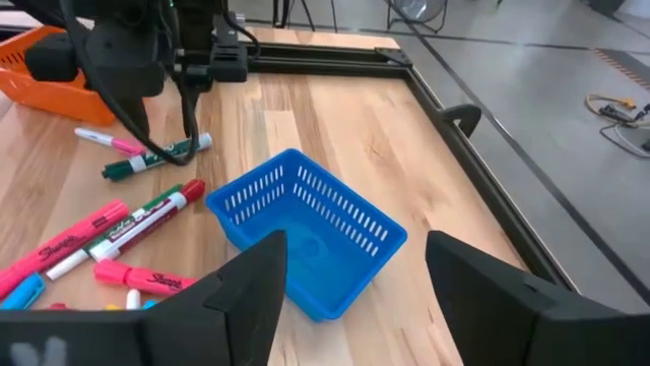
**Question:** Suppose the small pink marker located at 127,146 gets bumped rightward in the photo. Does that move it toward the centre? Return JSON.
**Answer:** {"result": "yes"}

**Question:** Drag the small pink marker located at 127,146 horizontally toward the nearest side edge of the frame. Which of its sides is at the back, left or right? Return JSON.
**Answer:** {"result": "right"}

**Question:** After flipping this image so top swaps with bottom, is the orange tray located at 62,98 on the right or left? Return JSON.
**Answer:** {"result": "left"}

